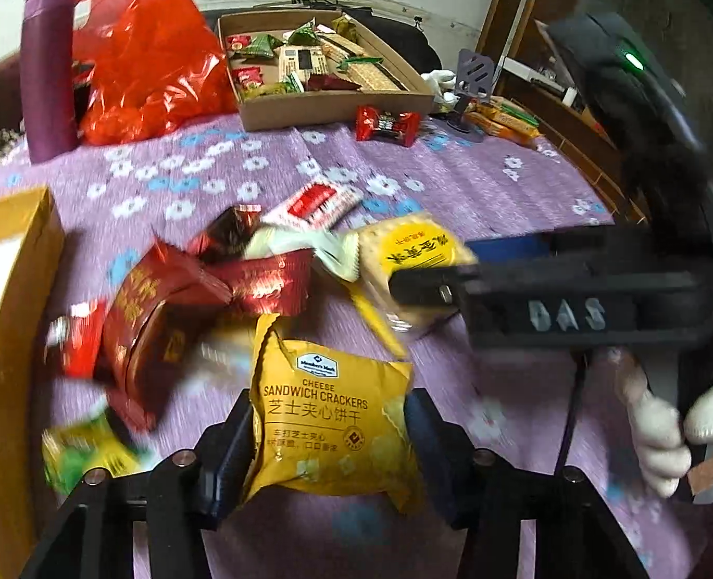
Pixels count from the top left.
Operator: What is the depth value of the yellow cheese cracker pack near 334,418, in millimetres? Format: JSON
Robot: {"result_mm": 94}
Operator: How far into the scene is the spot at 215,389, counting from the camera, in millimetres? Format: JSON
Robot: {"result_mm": 123}
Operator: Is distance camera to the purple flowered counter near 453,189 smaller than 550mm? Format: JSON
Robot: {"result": true}
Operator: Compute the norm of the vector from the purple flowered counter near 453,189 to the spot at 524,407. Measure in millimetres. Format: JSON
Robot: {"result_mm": 191}
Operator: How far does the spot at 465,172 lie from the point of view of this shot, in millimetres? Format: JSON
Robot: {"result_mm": 298}
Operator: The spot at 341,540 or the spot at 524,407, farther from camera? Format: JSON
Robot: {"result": "spot at 524,407"}
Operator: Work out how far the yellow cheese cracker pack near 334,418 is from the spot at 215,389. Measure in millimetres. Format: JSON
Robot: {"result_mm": 61}
